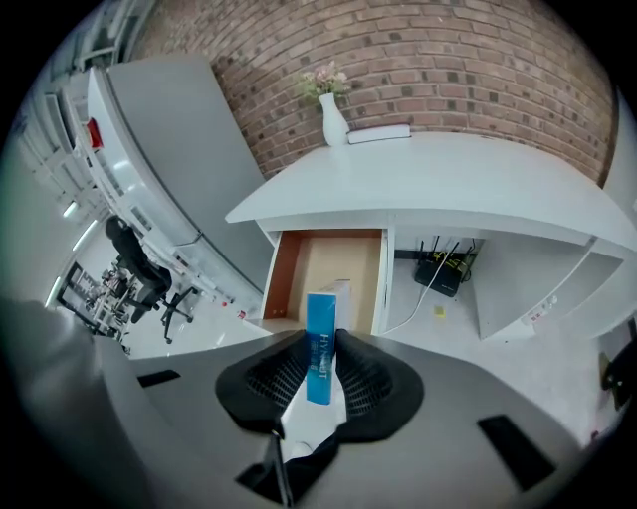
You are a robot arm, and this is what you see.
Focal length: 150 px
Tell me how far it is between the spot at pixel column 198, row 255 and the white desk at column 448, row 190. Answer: about 92.6 cm
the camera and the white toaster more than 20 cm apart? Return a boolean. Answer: There isn't a white toaster in this view.
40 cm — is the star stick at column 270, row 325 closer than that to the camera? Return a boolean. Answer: I can't see the star stick here.
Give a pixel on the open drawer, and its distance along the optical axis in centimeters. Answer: column 299, row 263, 50.2 cm
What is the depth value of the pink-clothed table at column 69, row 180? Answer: There isn't a pink-clothed table in this view.
